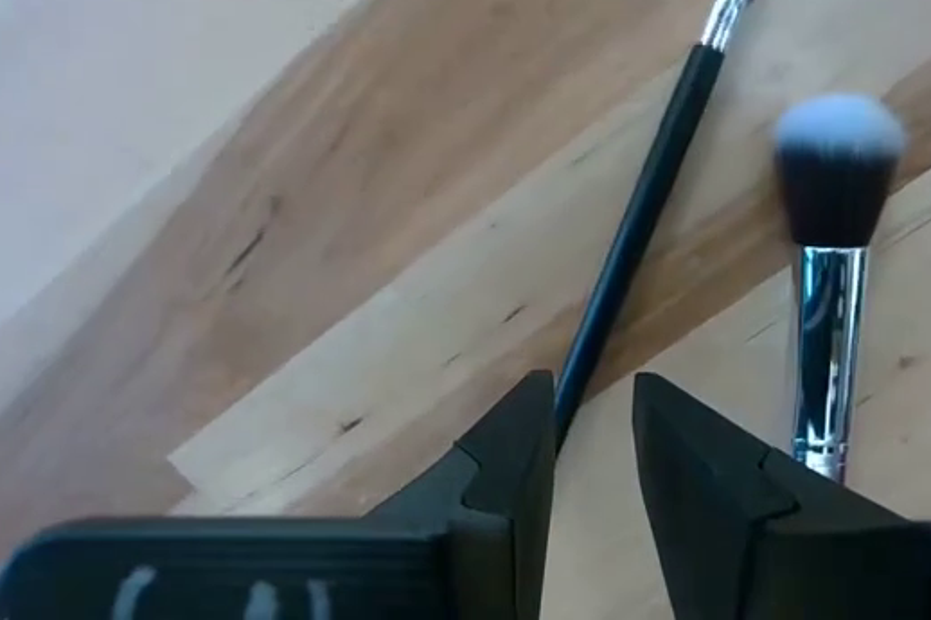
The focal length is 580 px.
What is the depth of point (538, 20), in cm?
10.4
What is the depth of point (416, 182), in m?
0.112
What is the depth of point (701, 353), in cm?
11.7
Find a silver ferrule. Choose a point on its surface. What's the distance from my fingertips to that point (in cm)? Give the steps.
Where the fingertips would meet: pixel (602, 403), depth ≈ 11.0 cm
Silver ferrule: pixel (829, 268), depth ≈ 10.8 cm
Forward = object depth - fingertip depth = 10.8 - 11.0 = -0.2 cm
Right of the fingertips ≈ 4.2 cm
Down from the fingertips ≈ -2.5 cm
Straight-line distance = √(forward² + right² + down²) = √((-0.2)² + 4.2² + (-2.5)²) = 4.9 cm
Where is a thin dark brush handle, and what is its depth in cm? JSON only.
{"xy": [701, 65], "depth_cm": 10.2}
